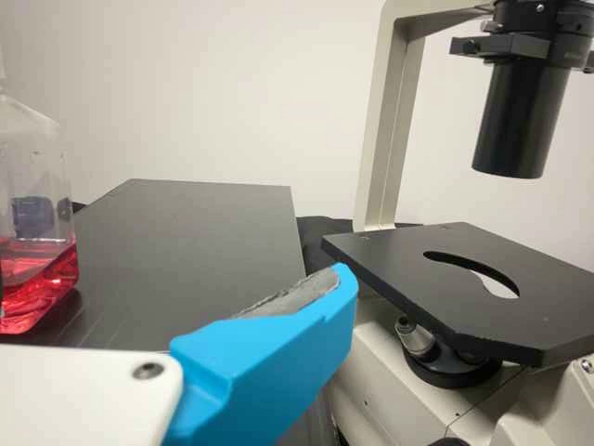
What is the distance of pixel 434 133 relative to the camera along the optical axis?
3.313 ft

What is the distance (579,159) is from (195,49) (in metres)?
0.97

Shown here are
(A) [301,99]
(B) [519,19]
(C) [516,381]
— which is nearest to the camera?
(B) [519,19]

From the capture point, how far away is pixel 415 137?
1011 millimetres

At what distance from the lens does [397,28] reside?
1.207 feet

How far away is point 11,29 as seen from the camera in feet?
2.89

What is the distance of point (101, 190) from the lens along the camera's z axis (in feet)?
3.30

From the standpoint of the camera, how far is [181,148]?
38.76 inches

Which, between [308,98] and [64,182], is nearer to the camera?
[64,182]

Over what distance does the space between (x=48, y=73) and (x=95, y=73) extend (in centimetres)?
10.0

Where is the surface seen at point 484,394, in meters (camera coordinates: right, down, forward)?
(0.137, 0.126, 0.299)

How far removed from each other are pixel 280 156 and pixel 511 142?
0.77 meters

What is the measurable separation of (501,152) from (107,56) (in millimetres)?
907

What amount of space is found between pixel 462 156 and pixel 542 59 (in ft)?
2.72

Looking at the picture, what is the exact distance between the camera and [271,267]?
13.85 inches

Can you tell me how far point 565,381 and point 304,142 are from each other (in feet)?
2.72

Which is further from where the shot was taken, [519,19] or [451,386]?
[451,386]

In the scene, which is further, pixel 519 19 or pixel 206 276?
pixel 206 276

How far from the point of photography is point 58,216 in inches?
10.49

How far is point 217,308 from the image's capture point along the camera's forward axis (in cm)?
28.3

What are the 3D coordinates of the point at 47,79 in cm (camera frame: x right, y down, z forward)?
(-56.0, -32.0, 91.7)

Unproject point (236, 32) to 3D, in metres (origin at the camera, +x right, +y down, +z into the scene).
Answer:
(-0.138, -0.426, 0.913)

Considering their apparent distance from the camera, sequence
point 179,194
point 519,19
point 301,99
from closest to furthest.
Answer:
1. point 519,19
2. point 179,194
3. point 301,99
